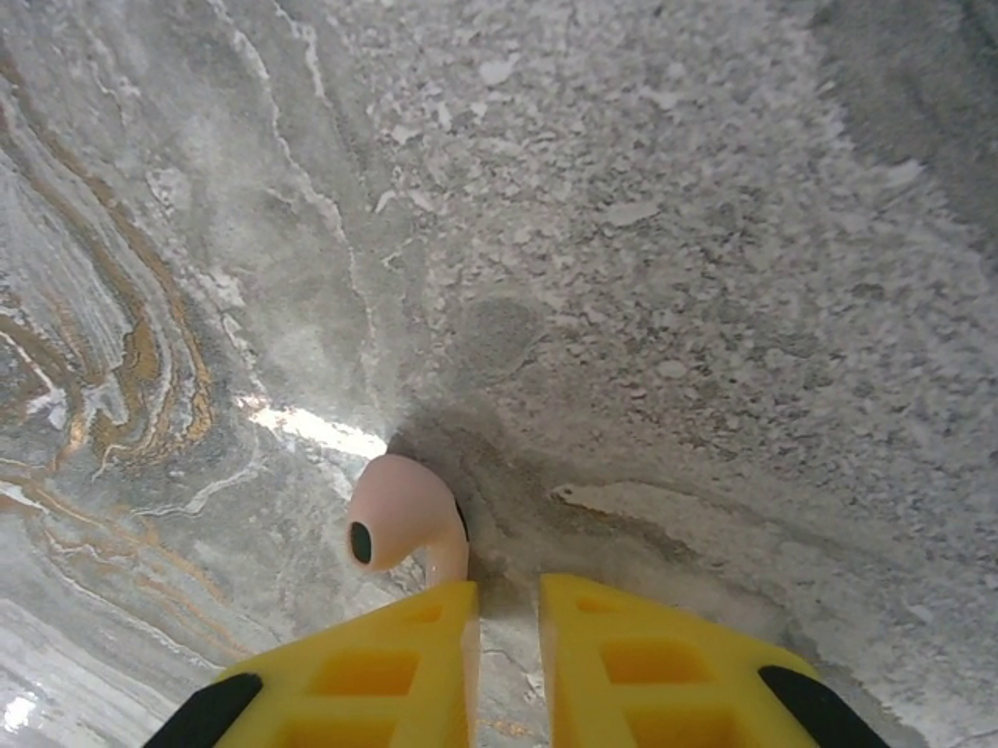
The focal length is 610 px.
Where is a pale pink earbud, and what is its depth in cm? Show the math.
Pixel: (403, 510)
Edges: (403, 558), (426, 467)
Size in the image = √((426 − 403)² + (558 − 467)²) = 94 px
True size ≈ 1.3 cm
Distance from the camera = focal length × true size ÷ size in the image = 610 × 1.3 ÷ 94 = 8.4 cm
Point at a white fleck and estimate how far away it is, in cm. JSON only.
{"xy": [626, 214], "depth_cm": 7.4}
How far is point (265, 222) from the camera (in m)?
0.084
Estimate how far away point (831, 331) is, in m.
0.073
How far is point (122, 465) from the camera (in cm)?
10.3
